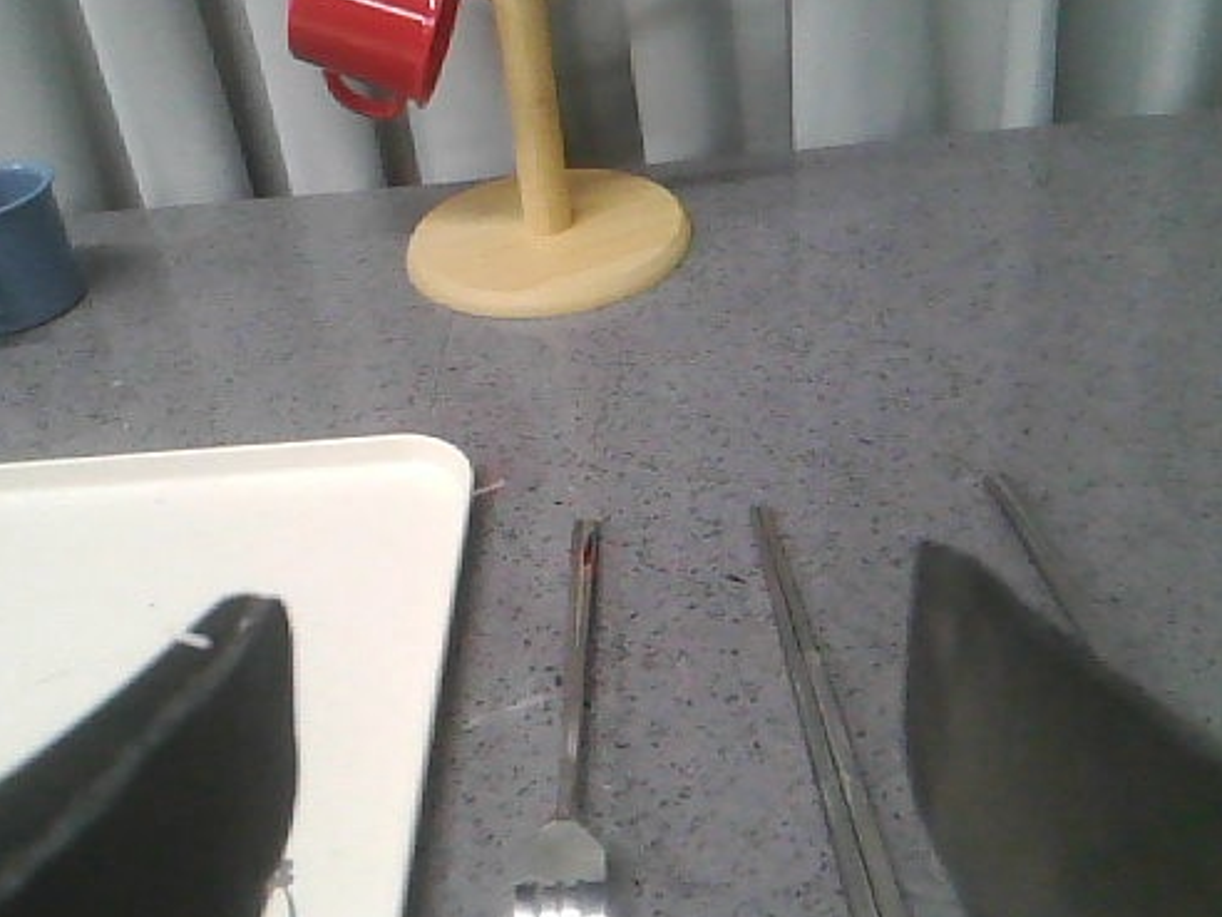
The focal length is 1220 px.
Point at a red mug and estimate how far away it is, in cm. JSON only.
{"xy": [373, 6], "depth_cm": 54.8}
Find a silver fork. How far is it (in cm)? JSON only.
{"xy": [560, 866], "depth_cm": 33.1}
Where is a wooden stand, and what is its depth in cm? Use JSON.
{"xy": [545, 242], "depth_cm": 62.6}
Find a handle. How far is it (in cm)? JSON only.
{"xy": [587, 530], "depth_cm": 44.6}
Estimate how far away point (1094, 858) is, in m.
0.081
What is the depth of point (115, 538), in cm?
46.9
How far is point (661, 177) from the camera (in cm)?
70.6
